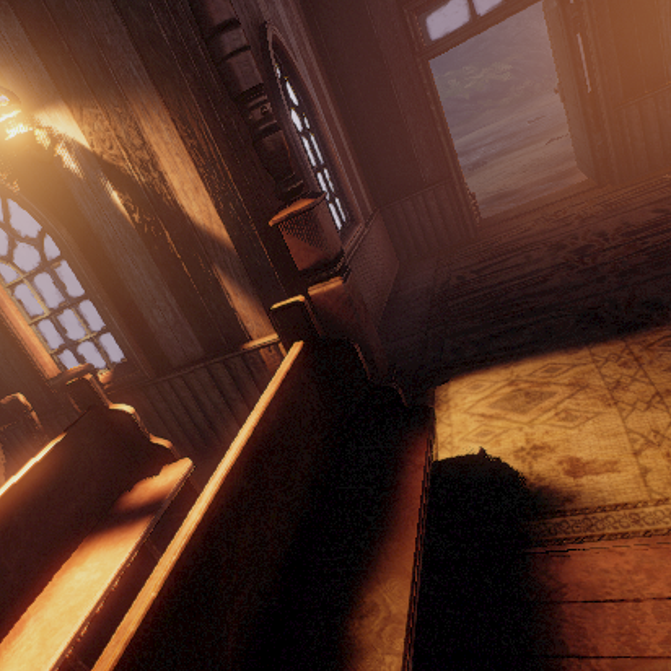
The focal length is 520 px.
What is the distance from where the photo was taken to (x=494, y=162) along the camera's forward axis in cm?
1753

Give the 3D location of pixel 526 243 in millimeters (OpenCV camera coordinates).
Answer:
(2070, -970, 6318)

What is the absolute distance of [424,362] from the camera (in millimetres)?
4613

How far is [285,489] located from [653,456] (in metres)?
1.79

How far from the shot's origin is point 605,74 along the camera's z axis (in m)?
6.50

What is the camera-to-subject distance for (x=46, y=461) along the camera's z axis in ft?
9.76

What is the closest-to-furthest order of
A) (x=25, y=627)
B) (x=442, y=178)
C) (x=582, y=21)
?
(x=25, y=627)
(x=582, y=21)
(x=442, y=178)

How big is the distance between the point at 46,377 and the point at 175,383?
1.39m

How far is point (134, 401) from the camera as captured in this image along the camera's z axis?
4.69 meters

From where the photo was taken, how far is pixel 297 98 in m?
5.74

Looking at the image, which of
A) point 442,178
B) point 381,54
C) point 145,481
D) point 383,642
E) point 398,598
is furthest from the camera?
point 442,178

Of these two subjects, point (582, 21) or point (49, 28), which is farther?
point (582, 21)

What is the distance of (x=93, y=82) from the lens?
3593mm

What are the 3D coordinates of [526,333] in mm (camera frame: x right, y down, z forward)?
(1455, 16, 4337)

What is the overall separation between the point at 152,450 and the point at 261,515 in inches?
74.8

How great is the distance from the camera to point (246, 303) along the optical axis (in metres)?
4.07

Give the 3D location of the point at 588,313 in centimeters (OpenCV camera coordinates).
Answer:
(186, -13, 424)

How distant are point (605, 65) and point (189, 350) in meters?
5.51

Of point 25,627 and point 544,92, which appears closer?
point 25,627

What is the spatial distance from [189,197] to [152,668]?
3.20 m

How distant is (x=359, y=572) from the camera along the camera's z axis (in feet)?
6.50

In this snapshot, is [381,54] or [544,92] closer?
[381,54]

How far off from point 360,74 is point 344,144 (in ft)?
2.81
